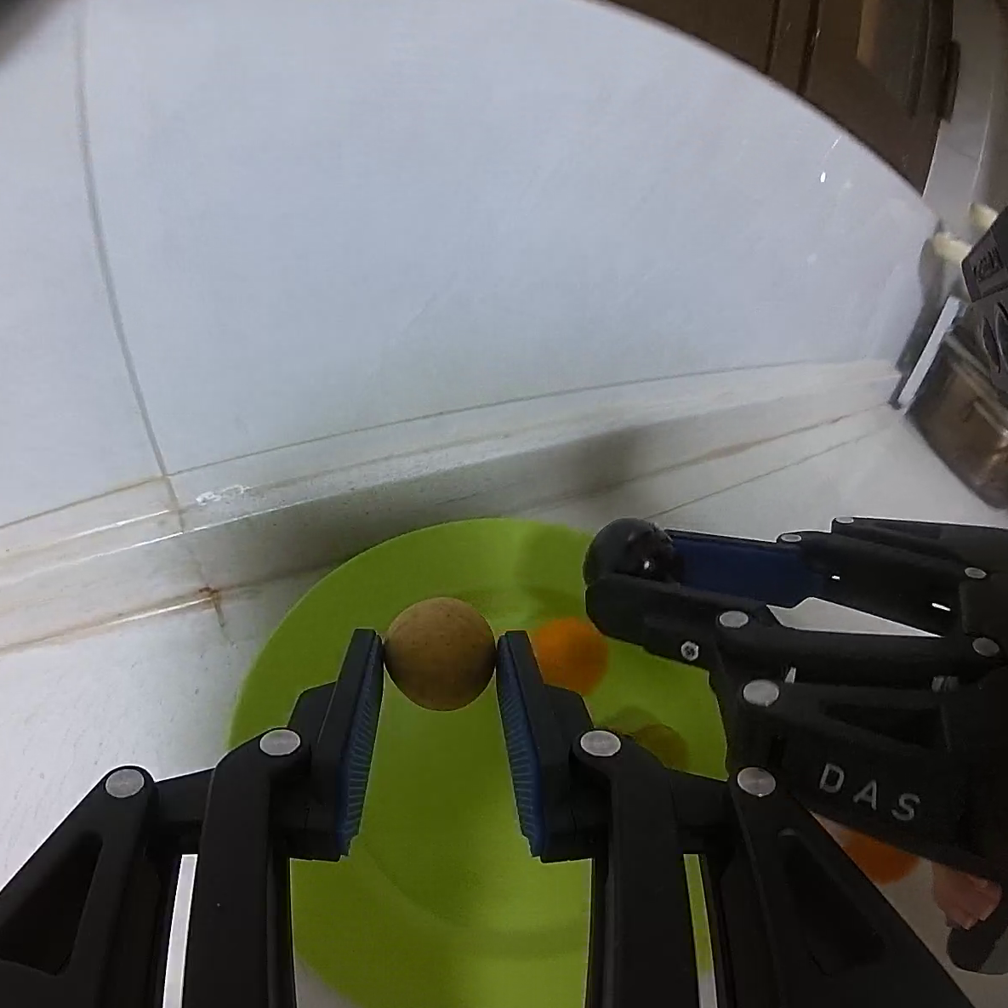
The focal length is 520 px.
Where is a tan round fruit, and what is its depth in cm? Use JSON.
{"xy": [437, 647], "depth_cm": 11.4}
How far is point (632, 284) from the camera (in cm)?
21.3
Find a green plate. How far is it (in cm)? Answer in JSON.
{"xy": [442, 927], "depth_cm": 13.2}
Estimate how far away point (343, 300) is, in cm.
16.9
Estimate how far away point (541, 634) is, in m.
0.190
